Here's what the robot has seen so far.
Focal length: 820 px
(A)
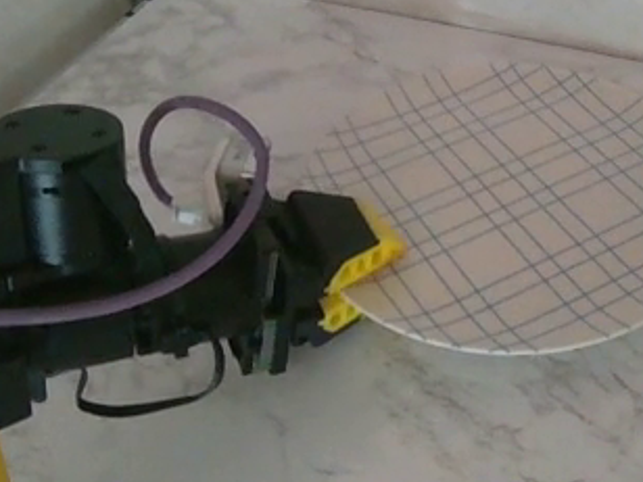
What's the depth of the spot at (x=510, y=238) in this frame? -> 18.8 in.
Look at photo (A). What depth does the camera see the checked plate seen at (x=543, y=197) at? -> 19.3 in.
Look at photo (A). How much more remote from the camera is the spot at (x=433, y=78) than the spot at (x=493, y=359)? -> 5.5 in.
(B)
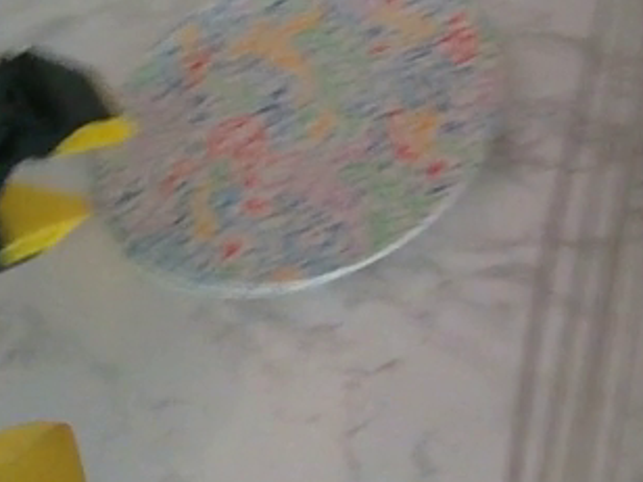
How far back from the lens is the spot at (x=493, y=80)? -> 18.4 in.
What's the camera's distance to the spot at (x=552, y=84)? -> 19.0 in.
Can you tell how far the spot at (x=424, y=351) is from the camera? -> 16.5 in.
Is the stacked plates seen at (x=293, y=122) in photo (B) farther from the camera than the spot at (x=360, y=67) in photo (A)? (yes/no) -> No.
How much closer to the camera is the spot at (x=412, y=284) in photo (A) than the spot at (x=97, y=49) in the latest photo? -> 6.0 in.
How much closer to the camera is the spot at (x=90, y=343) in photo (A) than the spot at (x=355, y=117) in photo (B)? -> 4.4 in.
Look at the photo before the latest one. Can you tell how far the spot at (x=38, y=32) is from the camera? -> 32.4 in.
